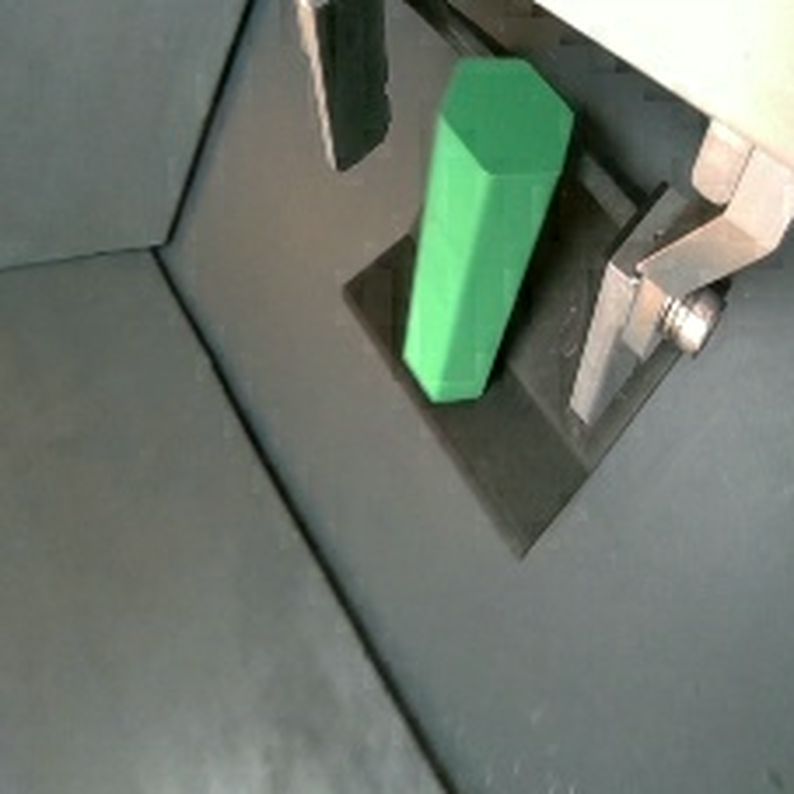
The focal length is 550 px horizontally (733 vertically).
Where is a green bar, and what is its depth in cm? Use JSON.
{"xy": [501, 134], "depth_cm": 15.2}
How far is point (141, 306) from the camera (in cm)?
37.3
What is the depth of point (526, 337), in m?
0.24
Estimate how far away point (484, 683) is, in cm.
27.0
